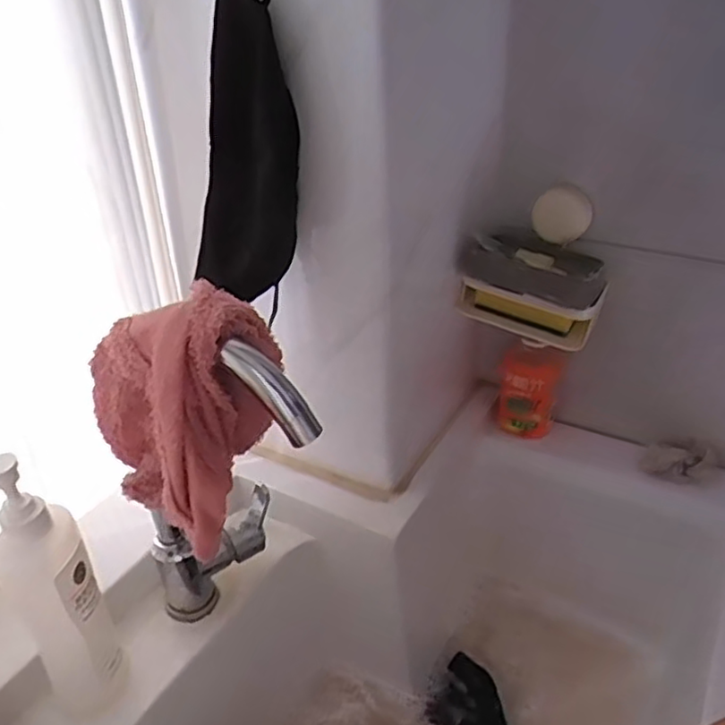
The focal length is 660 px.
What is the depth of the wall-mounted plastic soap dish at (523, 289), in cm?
66.0
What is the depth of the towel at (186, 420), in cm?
44.0
